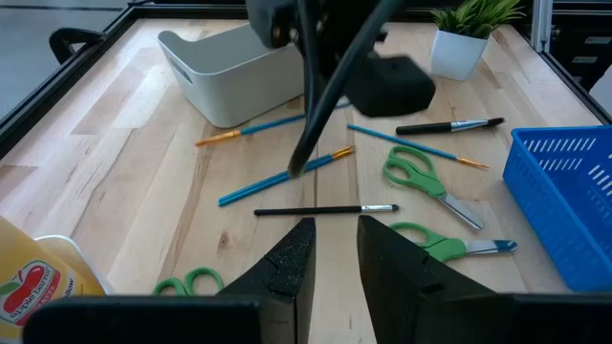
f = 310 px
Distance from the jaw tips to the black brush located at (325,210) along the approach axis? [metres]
0.176 metres
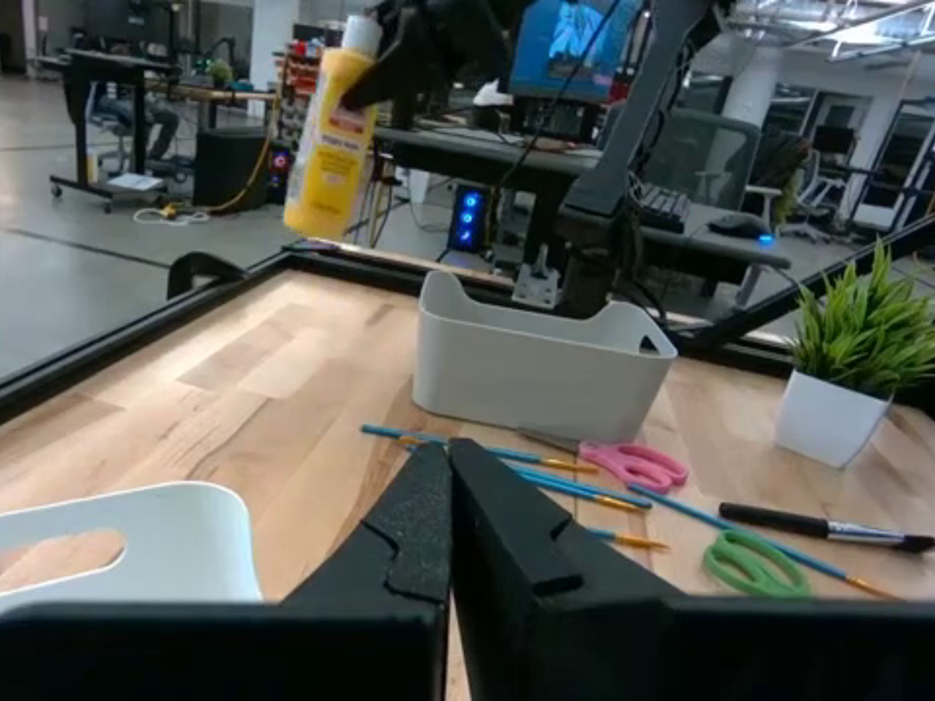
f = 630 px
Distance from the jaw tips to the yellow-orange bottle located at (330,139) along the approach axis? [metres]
0.402 metres
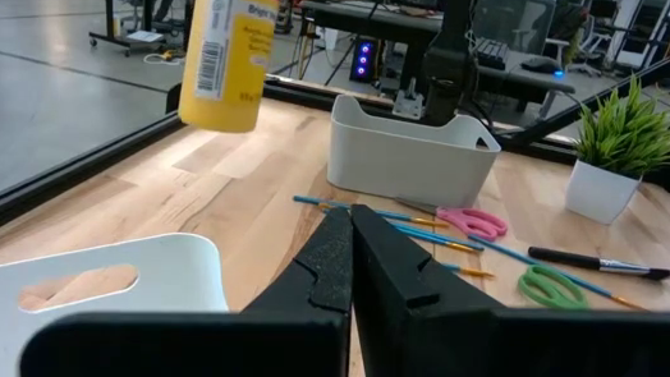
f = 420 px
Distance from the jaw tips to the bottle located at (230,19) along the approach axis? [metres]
0.144 metres
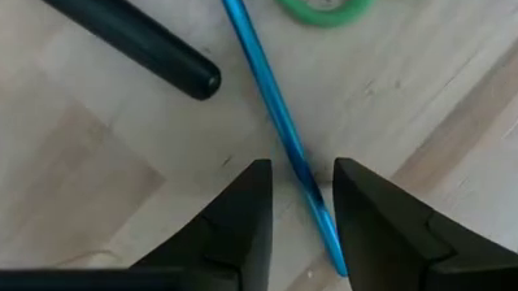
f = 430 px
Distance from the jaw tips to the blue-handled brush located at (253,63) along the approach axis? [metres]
0.005 metres
